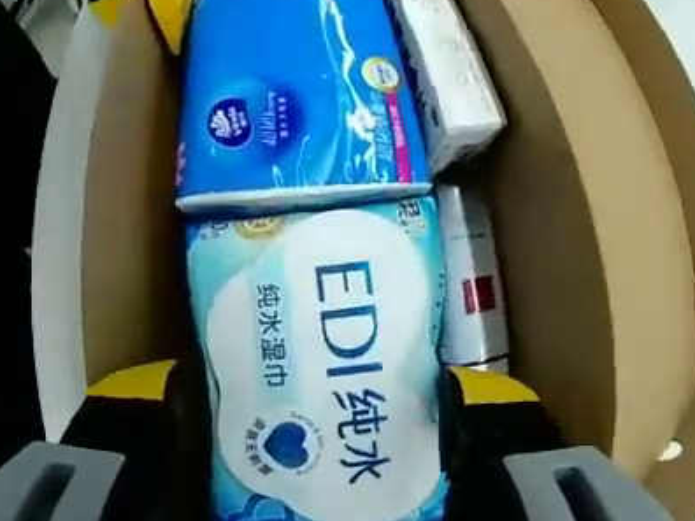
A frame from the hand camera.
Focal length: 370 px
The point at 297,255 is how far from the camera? About 11.7 cm.
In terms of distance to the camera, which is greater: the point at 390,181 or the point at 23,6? The point at 23,6.
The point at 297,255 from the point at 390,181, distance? About 4.3 cm.
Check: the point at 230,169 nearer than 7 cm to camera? No.
